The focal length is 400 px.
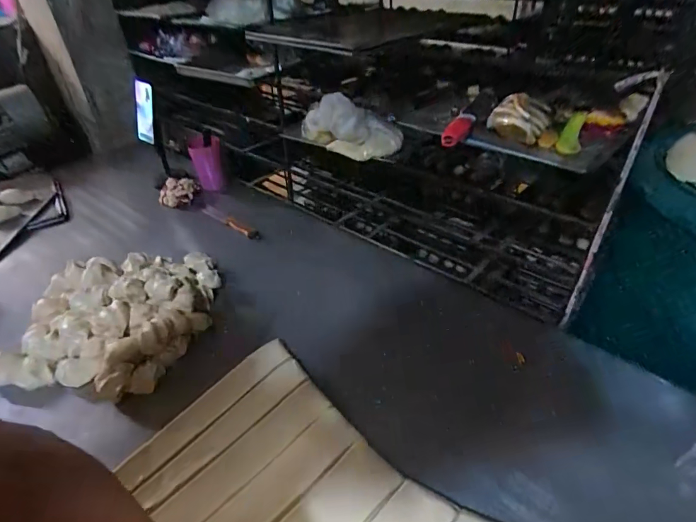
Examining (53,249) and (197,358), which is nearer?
(197,358)

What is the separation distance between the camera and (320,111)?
83.2 centimetres

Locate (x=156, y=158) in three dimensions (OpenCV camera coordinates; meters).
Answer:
(-0.643, -0.343, 1.354)

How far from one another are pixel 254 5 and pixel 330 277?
64.4 cm

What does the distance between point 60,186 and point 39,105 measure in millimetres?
320

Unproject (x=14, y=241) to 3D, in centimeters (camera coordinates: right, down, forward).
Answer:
(-83.5, -4.8, 101.3)

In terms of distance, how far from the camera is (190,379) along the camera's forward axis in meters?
0.67

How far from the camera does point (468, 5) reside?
122.4 centimetres

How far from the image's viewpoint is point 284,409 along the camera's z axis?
600 mm

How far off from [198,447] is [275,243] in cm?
54.5

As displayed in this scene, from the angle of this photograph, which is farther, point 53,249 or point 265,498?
point 53,249

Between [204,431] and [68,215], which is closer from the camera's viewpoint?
[204,431]

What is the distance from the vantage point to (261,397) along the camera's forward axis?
24.16 inches

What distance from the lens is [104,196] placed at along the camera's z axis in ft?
3.73

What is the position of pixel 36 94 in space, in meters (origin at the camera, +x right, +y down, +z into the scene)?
(-0.988, -0.526, 1.281)

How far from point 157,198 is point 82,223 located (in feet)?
0.72

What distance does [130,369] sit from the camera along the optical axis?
2.124 feet

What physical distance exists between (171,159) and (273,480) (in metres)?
1.28

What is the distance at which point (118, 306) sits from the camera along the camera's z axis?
70.4 cm

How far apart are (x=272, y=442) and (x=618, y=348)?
0.58 m

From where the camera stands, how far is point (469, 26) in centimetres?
106.4

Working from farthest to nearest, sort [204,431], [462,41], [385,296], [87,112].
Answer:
[87,112] → [462,41] → [385,296] → [204,431]

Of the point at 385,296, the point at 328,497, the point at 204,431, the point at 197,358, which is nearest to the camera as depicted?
the point at 328,497
